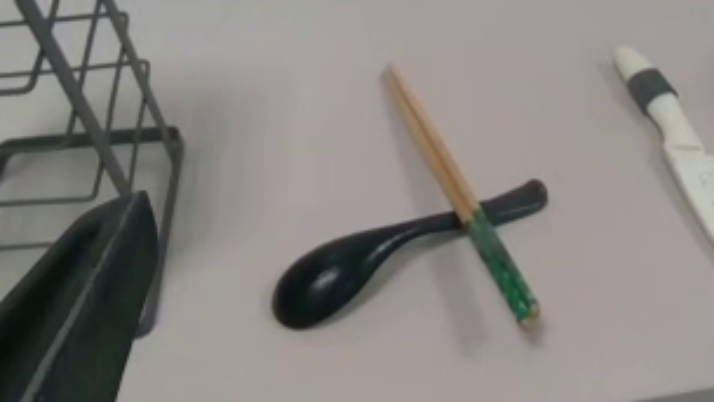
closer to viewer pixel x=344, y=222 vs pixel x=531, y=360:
Pixel x=531, y=360.
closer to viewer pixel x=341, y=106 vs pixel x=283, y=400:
Pixel x=283, y=400.
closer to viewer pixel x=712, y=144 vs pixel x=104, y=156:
Pixel x=104, y=156.
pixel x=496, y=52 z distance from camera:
54.4 cm.
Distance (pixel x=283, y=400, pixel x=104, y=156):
14.0 cm.
